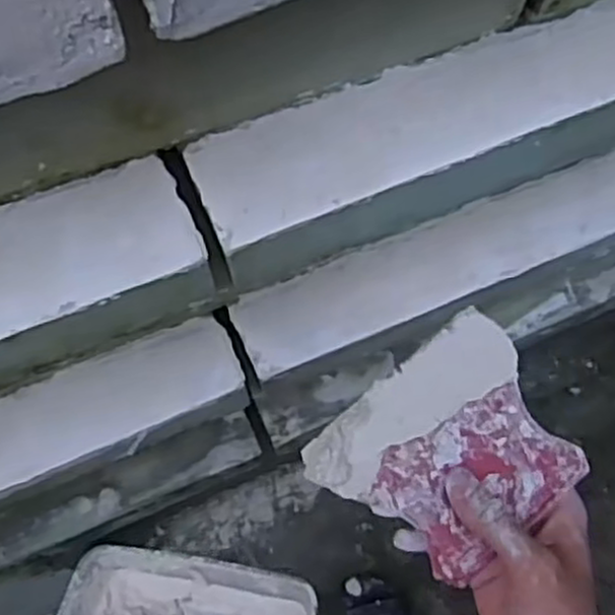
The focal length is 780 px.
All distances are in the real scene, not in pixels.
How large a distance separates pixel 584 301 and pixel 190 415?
0.625 metres

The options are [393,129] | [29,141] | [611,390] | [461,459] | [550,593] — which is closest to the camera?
[550,593]

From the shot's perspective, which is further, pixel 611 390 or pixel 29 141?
pixel 611 390

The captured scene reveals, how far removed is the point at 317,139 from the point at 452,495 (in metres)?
0.286

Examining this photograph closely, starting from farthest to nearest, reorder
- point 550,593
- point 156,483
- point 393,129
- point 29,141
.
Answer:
point 156,483
point 393,129
point 29,141
point 550,593

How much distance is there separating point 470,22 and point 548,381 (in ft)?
3.806

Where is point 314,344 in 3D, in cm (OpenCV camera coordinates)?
(0.7, 3.9, 80.8)

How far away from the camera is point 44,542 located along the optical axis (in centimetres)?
100.2

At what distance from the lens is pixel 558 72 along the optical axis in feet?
1.921

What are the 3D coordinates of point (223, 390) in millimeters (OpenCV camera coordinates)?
(-85, 85, 798)

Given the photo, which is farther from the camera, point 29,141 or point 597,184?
point 597,184

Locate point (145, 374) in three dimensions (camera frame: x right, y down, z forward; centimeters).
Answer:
(-16.5, 7.0, 80.9)

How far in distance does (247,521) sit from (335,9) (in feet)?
3.801

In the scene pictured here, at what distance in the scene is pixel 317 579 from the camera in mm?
1473

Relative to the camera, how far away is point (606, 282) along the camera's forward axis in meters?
1.129

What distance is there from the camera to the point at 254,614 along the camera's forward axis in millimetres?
540

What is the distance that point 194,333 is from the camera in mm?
816

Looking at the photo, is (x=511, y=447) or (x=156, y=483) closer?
(x=511, y=447)

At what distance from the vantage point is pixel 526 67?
58.6 cm

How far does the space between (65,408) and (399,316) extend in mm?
355

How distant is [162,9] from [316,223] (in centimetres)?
24.4

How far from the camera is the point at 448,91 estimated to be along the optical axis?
0.579 metres

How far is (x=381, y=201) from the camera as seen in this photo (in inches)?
22.68
